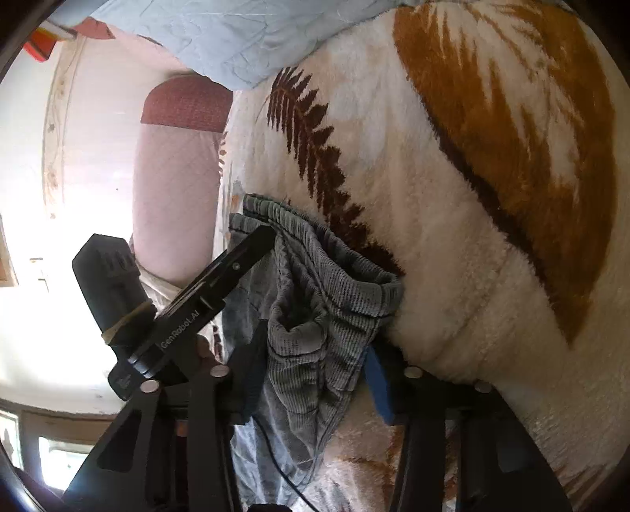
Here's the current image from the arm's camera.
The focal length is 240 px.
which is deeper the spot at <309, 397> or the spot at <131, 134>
spot at <131, 134>
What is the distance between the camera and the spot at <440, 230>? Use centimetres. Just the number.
7.5
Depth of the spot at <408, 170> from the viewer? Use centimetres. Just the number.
8.5
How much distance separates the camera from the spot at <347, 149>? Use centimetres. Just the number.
11.5
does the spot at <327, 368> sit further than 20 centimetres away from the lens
No.
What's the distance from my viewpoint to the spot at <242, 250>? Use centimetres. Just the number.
14.4
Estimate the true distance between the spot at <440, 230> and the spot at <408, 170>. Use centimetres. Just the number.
2.8
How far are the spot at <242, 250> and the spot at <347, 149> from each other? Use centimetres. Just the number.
8.5
